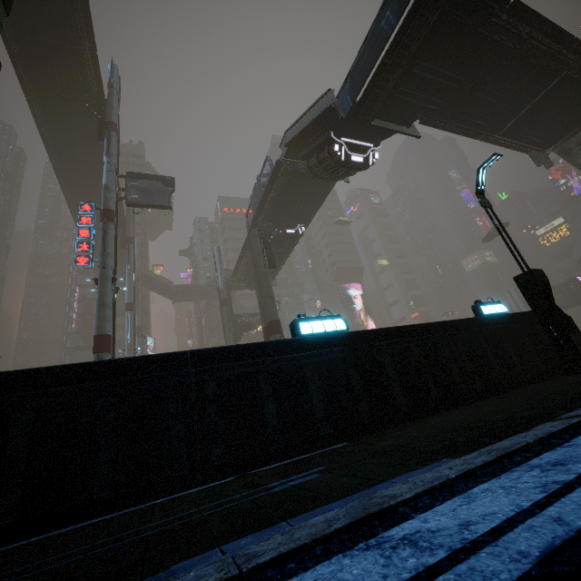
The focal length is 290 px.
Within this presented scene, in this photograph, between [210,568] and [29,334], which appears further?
[29,334]

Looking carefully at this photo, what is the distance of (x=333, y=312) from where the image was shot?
76.3 metres

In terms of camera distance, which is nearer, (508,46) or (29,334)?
(508,46)

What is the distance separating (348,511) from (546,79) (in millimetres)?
23420

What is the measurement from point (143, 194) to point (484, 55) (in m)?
23.1

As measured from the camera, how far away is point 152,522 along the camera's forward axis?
2.69 metres

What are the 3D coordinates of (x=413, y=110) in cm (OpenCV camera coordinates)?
(667, -977, 1575)

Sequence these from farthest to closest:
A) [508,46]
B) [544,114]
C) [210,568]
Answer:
[544,114] → [508,46] → [210,568]

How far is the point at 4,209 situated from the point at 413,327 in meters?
89.2

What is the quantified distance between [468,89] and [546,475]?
1970 cm

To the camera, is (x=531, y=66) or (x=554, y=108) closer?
(x=531, y=66)

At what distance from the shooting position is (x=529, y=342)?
8211 millimetres

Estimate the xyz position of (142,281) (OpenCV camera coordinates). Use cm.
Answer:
(-2822, -165, 5556)

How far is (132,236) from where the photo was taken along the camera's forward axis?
36.3m

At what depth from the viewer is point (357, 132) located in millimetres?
17531

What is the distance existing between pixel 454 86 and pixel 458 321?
46.1ft

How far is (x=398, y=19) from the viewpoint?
443 inches

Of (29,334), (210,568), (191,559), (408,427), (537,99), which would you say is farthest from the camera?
(29,334)

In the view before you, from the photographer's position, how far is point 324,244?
262 feet

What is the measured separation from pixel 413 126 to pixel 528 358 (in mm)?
14869

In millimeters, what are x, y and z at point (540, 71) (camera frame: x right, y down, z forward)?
(13163, -11538, 15289)

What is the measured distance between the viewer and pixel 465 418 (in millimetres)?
4559

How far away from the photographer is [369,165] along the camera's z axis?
1805cm
